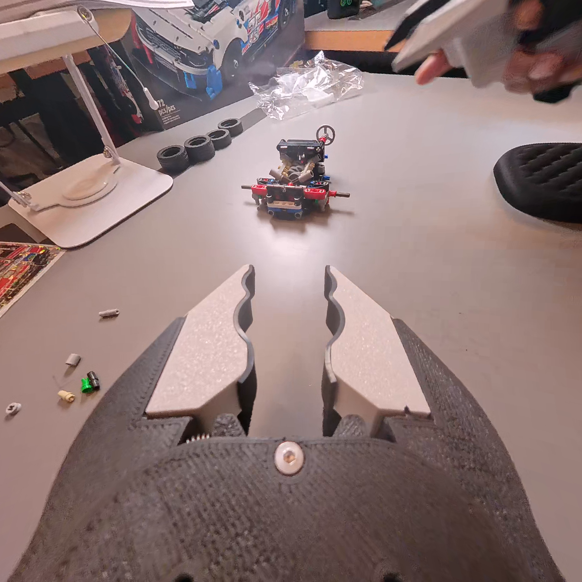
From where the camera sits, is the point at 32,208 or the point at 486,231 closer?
the point at 486,231

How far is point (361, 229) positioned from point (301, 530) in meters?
0.26

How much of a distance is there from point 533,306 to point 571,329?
0.03m

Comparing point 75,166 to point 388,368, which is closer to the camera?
point 388,368

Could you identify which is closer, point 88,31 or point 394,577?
point 394,577

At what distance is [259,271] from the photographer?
0.799 feet

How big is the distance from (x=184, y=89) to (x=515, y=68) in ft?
1.67

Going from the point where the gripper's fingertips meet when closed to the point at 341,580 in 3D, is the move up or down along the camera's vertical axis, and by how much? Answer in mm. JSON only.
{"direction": "down", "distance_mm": 58}

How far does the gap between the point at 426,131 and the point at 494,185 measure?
153mm

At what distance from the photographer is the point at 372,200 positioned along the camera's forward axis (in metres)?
0.29

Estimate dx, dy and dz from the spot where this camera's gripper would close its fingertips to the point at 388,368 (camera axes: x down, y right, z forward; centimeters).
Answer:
(3.8, 3.0, -7.9)

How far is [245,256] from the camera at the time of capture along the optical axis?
0.841 feet

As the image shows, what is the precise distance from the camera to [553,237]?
0.751ft

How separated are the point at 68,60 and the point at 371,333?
44.6cm

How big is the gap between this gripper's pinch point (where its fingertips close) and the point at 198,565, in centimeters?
12.9

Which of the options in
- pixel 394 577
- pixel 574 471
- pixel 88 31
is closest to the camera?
pixel 394 577

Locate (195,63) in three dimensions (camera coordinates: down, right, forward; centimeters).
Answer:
(-41.9, -17.5, 45.0)

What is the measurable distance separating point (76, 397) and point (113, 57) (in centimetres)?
52.2

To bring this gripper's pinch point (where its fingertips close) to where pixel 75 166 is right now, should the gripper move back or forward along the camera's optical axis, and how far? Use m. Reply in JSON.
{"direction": "forward", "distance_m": 0.263}

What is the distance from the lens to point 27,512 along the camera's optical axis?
0.15 meters

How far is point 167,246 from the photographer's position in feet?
0.92

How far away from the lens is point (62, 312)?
9.34 inches

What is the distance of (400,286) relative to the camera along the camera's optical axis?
0.22 meters

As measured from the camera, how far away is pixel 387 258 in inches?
9.29

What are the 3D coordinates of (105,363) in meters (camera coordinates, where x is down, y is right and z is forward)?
(0.060, -0.153, 0.200)

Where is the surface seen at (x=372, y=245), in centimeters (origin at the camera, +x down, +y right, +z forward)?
(-4.7, 8.2, 24.8)

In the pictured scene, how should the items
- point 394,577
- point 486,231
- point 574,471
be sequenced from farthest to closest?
point 486,231 → point 574,471 → point 394,577
